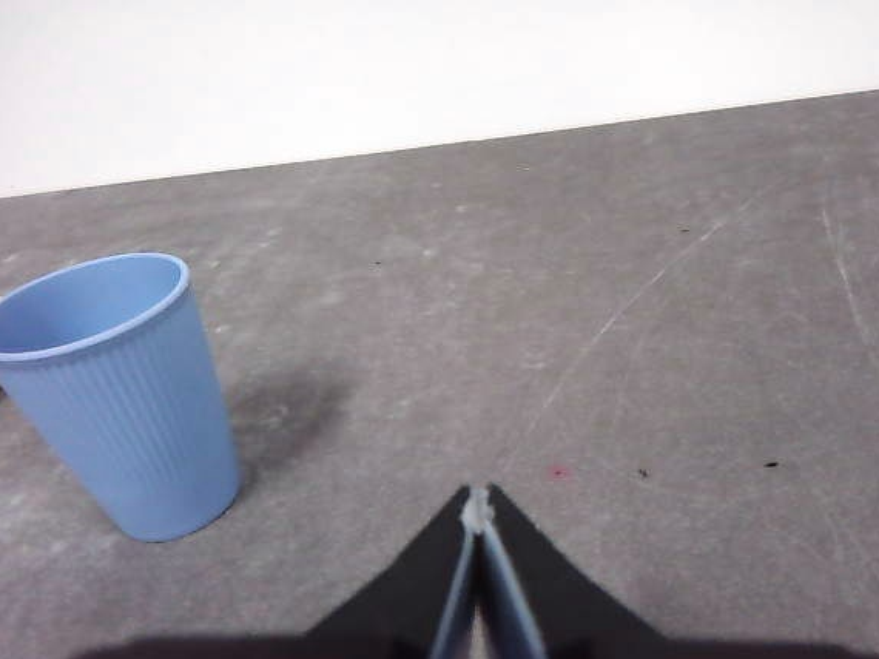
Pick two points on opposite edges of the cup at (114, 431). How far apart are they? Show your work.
Actual size ~ 12.0 cm
Endpoints: (71, 268), (143, 539)
Apparent size = sqrt((143 - 71)**2 + (539 - 268)**2) = 280 px
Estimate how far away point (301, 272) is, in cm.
51.8
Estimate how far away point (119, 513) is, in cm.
29.5
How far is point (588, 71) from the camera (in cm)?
68.1
